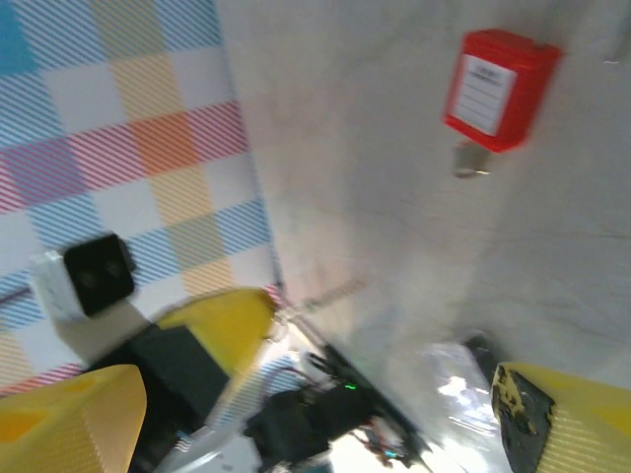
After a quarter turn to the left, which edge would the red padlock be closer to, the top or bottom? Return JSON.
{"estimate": "top"}
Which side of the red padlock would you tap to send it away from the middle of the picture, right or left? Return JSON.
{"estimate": "left"}
